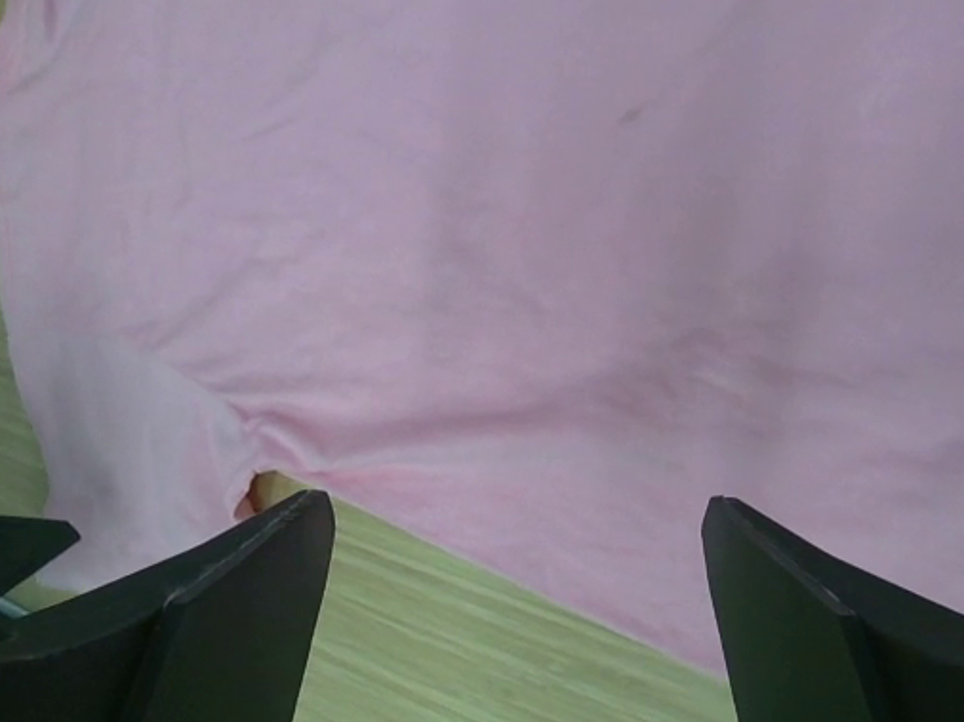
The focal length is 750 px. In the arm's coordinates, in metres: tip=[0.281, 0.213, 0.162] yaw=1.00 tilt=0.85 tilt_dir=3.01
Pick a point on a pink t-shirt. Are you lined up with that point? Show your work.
Pink t-shirt: at (534, 260)
Going straight down, the gripper lands at: (688, 426)
Error right in the image ≈ -0.063 m
Error up in the image ≈ 0.064 m
Image right, in the arm's axes = (cos(yaw), sin(yaw)) = (cos(1.00), sin(1.00)) = (0.540, 0.841)
Image up, in the arm's axes = (-sin(yaw), cos(yaw)) = (-0.841, 0.540)
Move = error right × image right + error up × image up = -0.063 × (0.540, 0.841) + 0.064 × (-0.841, 0.540) = (-0.088, -0.018) m
Goal = tip + move = (0.281, 0.213) + (-0.088, -0.018) = (0.193, 0.195) m
Distance to move = √((-0.088)² + (-0.018)²) = 0.090 m
Lined up (within 0.02 m)? 0.090 ≥ 0.02, so no
